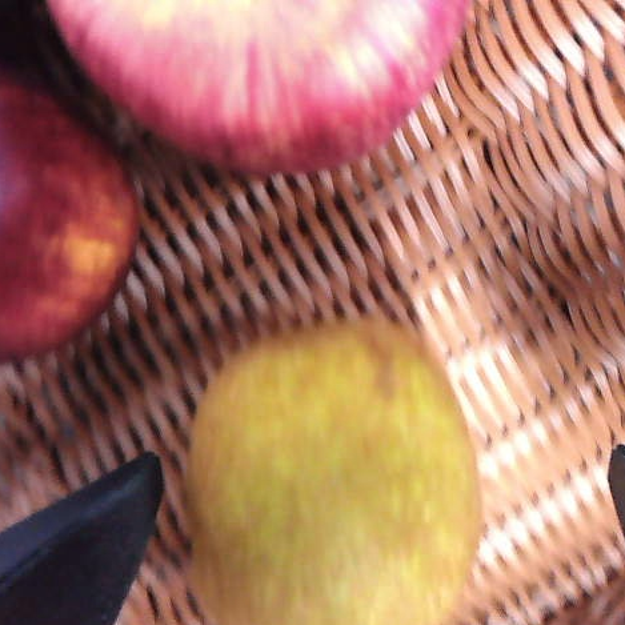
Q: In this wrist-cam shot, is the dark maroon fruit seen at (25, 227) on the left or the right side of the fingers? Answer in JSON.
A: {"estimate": "left"}
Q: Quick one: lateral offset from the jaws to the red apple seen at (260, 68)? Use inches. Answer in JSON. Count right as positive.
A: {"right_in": -0.7}
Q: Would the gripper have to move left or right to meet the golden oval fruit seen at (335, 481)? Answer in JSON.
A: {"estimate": "left"}
